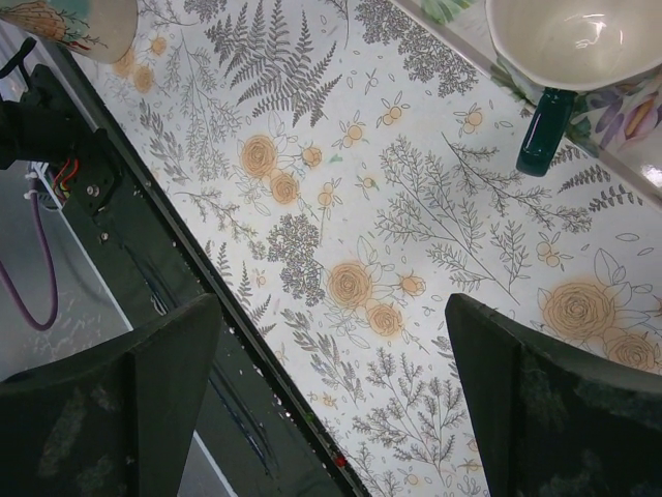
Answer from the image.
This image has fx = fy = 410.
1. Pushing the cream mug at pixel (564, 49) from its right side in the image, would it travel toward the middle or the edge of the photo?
the middle
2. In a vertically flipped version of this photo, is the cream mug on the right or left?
right
